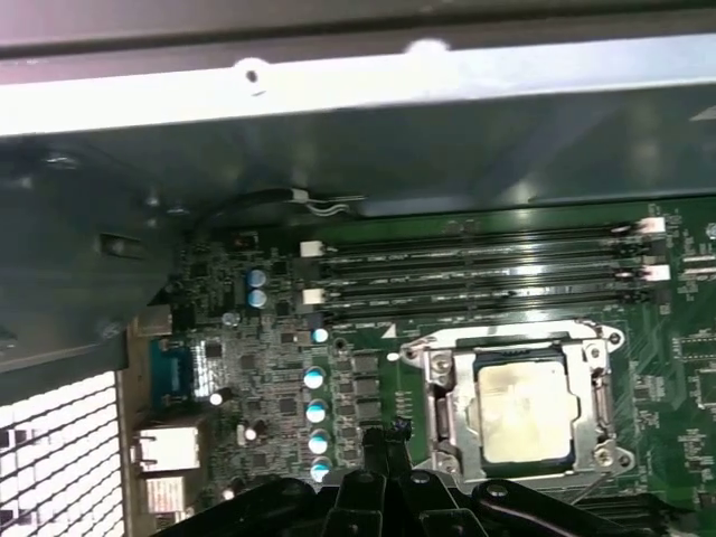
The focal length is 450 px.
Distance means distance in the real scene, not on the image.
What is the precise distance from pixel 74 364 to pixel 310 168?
0.337ft

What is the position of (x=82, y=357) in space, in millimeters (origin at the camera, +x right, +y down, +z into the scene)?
(-95, 29, 152)

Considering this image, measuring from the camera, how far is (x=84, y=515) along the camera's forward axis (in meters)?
0.147

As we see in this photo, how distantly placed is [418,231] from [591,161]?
8.3 cm

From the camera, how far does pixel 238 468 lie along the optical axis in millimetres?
207

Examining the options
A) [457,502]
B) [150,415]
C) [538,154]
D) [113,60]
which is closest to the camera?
[113,60]

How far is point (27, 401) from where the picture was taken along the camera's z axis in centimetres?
12.7

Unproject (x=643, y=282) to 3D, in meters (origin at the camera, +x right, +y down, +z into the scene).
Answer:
(0.128, 0.004, 0.196)

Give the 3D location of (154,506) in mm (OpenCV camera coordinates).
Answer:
(-82, 94, 178)

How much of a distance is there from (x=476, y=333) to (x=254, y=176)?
0.126 metres

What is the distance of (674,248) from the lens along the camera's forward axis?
20.9 centimetres

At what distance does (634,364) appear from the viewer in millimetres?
207

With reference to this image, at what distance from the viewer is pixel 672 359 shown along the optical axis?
0.207 metres

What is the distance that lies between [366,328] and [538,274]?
85 mm

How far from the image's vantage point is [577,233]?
208 mm

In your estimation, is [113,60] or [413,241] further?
[413,241]

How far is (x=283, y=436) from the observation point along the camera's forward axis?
208 mm

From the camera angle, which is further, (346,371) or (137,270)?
(346,371)

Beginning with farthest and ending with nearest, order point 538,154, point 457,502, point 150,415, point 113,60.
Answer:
point 150,415, point 538,154, point 457,502, point 113,60

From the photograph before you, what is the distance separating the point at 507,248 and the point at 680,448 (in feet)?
0.407

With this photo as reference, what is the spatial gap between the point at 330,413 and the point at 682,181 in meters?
0.182

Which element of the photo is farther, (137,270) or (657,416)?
(657,416)

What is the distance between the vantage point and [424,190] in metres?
0.178
